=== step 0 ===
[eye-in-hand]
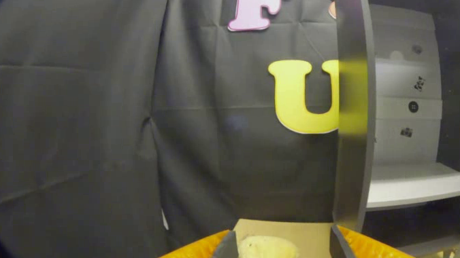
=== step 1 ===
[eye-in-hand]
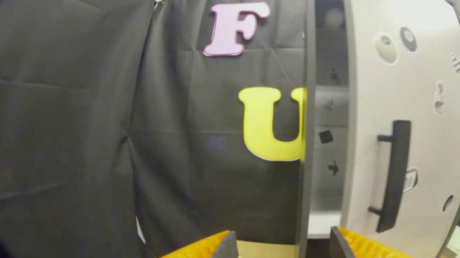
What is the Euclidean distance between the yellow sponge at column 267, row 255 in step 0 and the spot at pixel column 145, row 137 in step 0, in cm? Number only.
67.5
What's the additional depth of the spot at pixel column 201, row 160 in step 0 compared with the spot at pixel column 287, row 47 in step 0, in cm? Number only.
13.7
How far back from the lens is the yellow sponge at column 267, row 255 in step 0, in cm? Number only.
50.2
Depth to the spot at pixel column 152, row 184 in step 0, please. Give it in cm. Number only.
86.1
